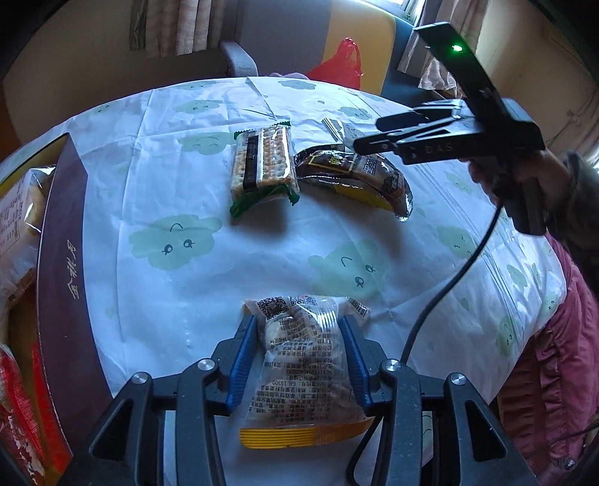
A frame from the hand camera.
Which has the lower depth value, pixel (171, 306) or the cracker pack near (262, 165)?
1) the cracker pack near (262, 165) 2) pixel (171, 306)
2
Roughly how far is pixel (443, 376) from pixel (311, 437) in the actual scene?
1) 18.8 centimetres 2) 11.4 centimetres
2
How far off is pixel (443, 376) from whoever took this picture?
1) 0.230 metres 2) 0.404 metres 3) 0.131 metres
3
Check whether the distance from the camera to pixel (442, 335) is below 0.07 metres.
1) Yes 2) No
2
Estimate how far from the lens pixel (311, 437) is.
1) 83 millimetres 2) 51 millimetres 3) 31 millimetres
1
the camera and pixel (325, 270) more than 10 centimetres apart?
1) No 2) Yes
2
